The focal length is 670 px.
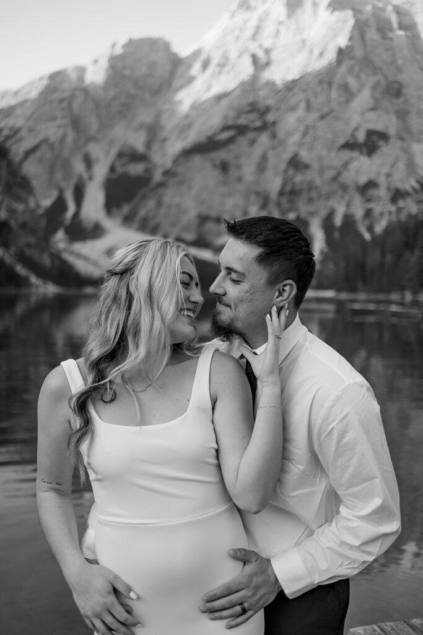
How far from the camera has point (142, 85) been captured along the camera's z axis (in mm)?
28922

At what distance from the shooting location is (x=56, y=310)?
21984 mm

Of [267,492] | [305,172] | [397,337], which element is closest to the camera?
[267,492]

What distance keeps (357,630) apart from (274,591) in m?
0.80

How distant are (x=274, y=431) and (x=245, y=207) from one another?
2472 centimetres

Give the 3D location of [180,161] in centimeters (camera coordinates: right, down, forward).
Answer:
(-127, -637, 2758)

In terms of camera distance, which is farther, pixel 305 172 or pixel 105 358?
pixel 305 172

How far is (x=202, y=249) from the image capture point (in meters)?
24.8

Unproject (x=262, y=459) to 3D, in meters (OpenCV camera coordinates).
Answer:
(0.10, 0.28, 1.31)

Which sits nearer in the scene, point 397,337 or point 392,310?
point 397,337

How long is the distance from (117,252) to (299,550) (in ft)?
2.45

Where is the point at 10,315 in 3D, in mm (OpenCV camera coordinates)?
(-6240, -48, 20969)

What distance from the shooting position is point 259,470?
131 centimetres

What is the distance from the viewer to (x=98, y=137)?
1121 inches

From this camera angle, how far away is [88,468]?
1.45 meters

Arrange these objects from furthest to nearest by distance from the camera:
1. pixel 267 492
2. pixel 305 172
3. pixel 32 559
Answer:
pixel 305 172, pixel 32 559, pixel 267 492

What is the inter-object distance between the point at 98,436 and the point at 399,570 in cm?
393

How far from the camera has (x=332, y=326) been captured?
18750 millimetres

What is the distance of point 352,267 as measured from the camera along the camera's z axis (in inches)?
887

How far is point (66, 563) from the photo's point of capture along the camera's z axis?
1.43 metres

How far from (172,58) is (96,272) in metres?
10.7

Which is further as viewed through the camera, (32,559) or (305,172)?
(305,172)

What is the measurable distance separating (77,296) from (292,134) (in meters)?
10.4
